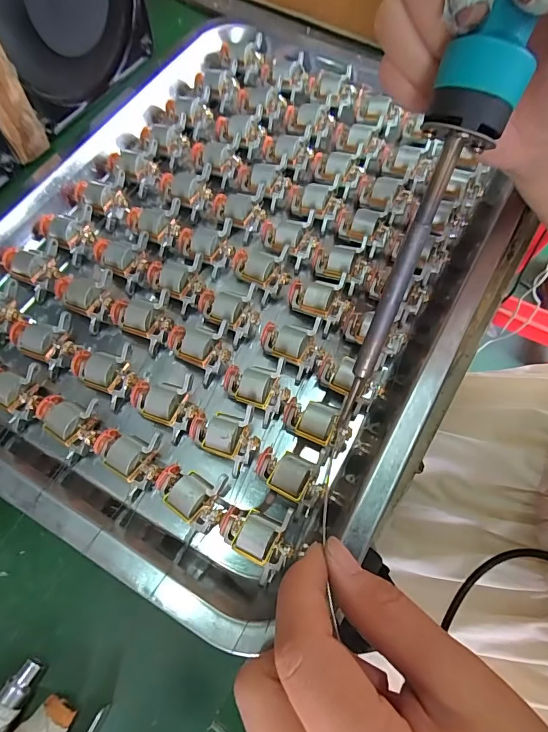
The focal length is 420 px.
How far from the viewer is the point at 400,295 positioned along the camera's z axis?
0.163 m

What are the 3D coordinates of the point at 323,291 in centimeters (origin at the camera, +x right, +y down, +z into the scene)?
(2.6, -3.8, 22.2)

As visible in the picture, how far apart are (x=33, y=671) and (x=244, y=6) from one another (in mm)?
458

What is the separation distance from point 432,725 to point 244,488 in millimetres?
111

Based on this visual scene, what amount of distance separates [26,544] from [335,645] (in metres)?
0.147

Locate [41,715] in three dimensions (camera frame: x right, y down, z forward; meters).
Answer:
(-0.087, 0.131, 0.150)

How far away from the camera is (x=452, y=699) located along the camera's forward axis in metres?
0.113

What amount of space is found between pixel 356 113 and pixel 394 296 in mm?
194

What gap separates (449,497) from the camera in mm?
358

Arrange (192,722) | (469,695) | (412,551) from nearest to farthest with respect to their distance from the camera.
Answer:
(469,695)
(192,722)
(412,551)

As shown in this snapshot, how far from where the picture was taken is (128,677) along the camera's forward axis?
6.42 inches

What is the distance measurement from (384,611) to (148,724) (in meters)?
0.108

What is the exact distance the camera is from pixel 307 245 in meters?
0.243

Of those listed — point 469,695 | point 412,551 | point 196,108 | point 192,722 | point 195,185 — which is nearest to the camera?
point 469,695

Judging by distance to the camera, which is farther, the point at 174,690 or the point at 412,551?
the point at 412,551

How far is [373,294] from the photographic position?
0.234m

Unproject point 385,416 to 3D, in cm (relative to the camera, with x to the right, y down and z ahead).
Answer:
(5.7, 2.7, 21.5)

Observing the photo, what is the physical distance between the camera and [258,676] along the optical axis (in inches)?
4.76

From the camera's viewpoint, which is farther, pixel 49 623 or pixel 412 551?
pixel 412 551

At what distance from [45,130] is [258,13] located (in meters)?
0.205

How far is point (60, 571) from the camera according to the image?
0.181 metres

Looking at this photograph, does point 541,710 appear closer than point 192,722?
No

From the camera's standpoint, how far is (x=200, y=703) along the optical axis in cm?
16.0
